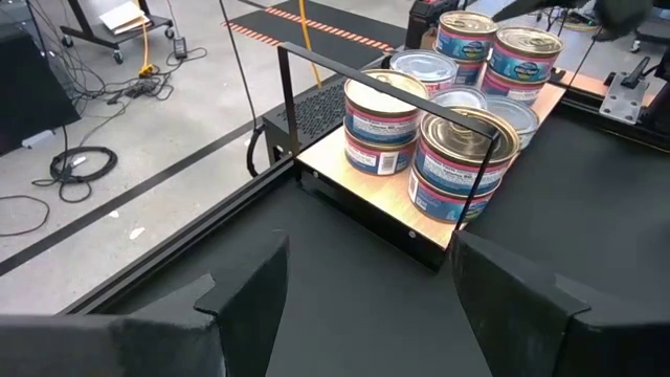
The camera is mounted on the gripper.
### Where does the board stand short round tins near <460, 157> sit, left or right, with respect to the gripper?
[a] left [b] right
[b] right

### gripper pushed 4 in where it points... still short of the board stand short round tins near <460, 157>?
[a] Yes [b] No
[a] Yes

